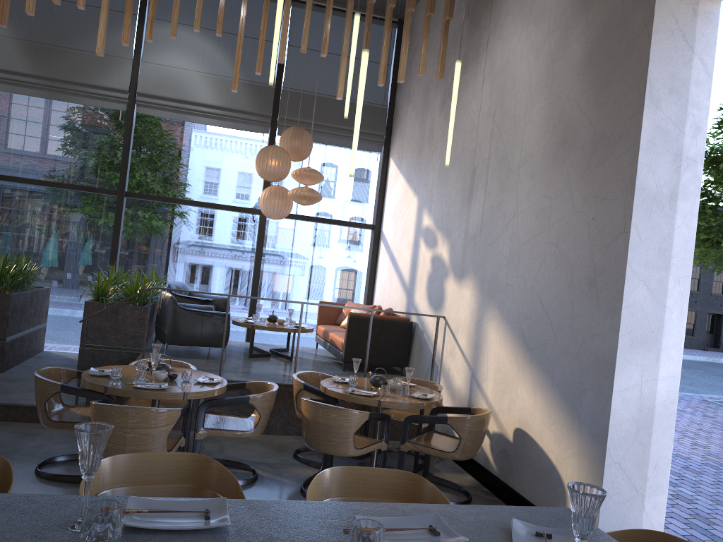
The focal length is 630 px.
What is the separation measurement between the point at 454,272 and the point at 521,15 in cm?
264

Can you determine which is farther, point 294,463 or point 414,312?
point 414,312

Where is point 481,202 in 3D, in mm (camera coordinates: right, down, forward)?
(1212, -697, 6344)

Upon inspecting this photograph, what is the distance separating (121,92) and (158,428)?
21.6ft

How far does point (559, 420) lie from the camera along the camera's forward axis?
4.56 metres

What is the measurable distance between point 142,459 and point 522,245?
13.1 feet

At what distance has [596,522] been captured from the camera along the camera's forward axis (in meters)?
4.03

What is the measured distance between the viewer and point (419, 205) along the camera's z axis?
827cm

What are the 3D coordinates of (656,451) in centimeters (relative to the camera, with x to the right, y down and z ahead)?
(194, 118, 411)

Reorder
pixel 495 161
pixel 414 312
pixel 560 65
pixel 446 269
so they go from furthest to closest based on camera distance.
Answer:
pixel 414 312, pixel 446 269, pixel 495 161, pixel 560 65

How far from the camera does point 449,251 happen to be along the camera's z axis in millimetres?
7037

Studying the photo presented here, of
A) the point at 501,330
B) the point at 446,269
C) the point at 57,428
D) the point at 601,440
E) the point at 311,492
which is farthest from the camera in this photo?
the point at 446,269

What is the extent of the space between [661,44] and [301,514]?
152 inches

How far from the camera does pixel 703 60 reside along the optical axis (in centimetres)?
414

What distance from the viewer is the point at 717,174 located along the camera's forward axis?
12485 millimetres

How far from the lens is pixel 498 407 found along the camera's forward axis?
550 centimetres

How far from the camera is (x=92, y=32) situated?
29.4 ft

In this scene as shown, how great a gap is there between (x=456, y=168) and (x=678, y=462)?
440 cm

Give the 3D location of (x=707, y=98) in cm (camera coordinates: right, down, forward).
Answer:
(229, -114, 415)

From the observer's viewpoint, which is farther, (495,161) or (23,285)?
(23,285)

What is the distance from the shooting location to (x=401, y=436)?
5.07 meters

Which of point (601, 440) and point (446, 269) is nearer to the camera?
point (601, 440)

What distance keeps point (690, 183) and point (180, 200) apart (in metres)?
7.13
